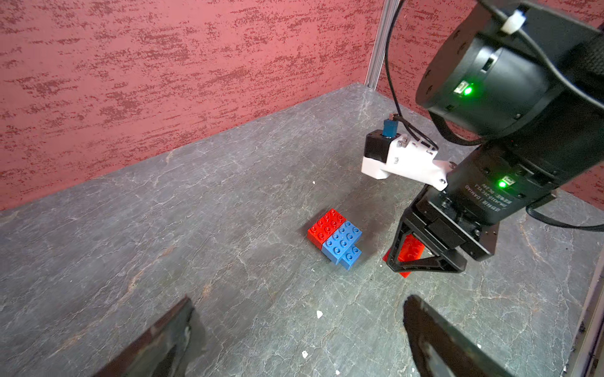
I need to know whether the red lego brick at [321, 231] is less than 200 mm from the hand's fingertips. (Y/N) N.
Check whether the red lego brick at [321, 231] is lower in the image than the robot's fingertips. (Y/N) N.
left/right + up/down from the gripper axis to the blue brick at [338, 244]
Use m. Right 0.060 m, down 0.135 m.
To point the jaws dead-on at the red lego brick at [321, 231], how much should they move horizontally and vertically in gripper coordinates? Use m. Right 0.036 m, down 0.127 m.
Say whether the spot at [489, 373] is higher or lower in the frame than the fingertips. Lower.
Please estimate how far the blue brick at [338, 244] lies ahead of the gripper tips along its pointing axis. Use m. 0.193 m.
